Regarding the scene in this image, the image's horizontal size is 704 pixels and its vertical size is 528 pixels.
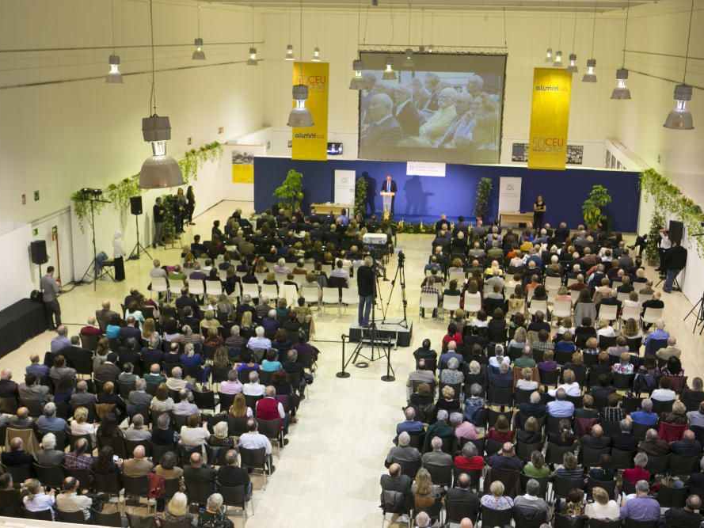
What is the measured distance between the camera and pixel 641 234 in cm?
2642

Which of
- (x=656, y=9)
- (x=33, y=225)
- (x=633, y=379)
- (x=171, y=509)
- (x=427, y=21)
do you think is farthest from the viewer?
(x=427, y=21)

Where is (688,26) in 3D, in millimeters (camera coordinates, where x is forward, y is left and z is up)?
(21185, -8457, 5970)

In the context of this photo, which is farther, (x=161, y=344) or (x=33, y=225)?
(x=33, y=225)

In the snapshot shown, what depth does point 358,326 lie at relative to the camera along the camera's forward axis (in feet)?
55.5

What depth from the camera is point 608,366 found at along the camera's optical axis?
42.1 feet

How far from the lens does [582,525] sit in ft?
29.9

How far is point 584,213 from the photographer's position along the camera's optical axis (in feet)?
87.9

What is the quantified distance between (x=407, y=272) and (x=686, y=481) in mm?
12032

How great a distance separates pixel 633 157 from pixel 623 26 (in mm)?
6053

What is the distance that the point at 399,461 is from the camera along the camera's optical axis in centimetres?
1018

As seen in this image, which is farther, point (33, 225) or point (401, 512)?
point (33, 225)

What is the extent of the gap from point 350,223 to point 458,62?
7.80 metres

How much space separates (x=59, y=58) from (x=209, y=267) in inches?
222

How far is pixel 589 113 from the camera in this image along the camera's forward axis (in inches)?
1262

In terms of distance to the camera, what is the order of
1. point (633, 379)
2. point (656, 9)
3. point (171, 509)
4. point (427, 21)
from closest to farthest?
point (171, 509) < point (633, 379) < point (656, 9) < point (427, 21)

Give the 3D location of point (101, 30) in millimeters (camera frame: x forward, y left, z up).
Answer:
(20333, 6065, 5662)

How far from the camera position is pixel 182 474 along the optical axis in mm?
9853

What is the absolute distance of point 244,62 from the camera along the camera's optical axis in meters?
31.7

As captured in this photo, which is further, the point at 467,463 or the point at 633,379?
the point at 633,379

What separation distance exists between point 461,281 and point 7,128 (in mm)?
10159

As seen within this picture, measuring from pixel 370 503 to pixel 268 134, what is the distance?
2545cm

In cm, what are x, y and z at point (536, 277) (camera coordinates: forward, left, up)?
(1775, -389, -28)
